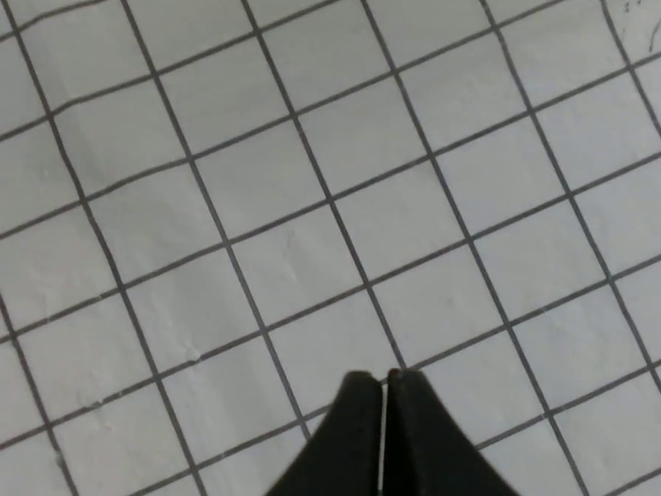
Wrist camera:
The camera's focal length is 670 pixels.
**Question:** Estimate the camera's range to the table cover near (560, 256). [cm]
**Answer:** The depth is 28.3 centimeters.

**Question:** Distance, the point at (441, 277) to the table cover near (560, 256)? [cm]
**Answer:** I'd say 5.2 centimeters.

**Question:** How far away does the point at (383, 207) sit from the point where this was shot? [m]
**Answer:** Roughly 0.287 meters.

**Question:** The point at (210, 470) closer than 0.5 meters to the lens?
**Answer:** yep

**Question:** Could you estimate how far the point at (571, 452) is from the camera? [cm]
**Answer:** I'd say 27.6 centimeters.

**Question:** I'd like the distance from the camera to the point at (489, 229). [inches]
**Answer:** Around 11.2 inches.

